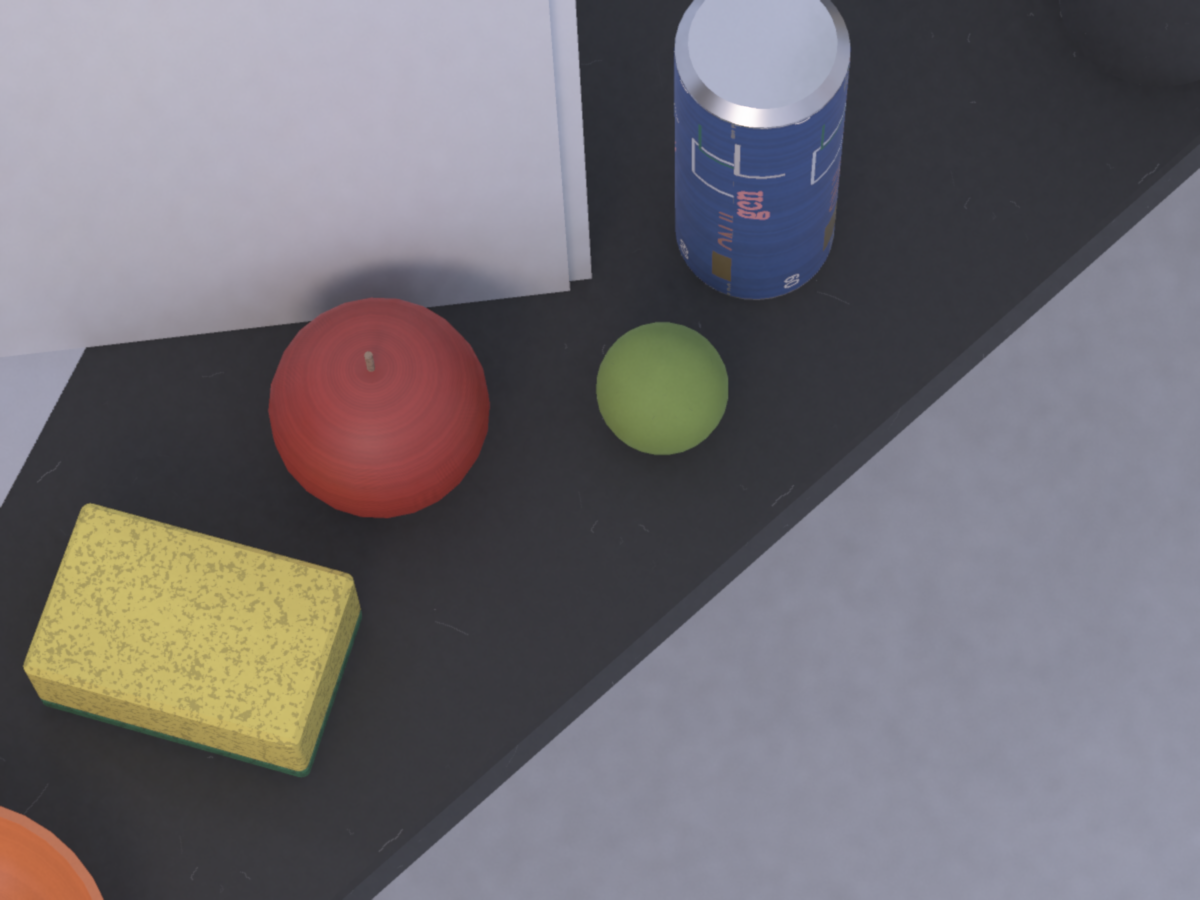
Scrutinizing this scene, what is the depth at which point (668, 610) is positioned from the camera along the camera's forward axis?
113.8cm

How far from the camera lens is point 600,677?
1.137 m

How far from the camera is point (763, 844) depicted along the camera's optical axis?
5.978ft

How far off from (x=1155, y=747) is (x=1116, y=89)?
0.701m

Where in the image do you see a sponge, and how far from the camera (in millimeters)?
(194,639), 1098 millimeters

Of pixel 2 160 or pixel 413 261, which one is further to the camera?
pixel 413 261

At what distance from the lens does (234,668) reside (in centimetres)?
109.5

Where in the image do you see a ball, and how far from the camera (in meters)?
(662, 388), 1.121 meters

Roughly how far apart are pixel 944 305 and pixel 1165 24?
0.385 feet

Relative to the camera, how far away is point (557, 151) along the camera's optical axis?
42.62 inches

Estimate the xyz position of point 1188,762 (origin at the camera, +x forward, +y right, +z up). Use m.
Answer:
(1.833, 0.306, -0.162)

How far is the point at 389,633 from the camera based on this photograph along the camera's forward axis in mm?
1136

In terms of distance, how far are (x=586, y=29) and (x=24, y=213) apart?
231 millimetres

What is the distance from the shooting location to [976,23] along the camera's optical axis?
121.3cm

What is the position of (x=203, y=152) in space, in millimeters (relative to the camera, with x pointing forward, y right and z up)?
(1055, -119, 89)

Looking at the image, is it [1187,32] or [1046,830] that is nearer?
[1187,32]

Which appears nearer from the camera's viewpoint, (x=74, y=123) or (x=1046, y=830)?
(x=74, y=123)

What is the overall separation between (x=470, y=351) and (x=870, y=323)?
0.141 meters

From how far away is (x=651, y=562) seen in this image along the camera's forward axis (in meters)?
1.143
